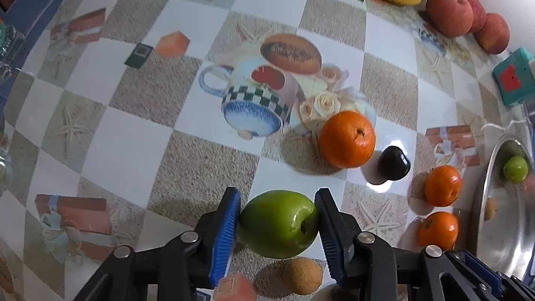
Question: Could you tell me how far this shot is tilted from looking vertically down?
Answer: About 13 deg

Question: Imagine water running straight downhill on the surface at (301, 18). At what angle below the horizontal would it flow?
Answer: About 0 deg

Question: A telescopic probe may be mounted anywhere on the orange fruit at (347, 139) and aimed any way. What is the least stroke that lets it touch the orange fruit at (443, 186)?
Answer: About 0.07 meters

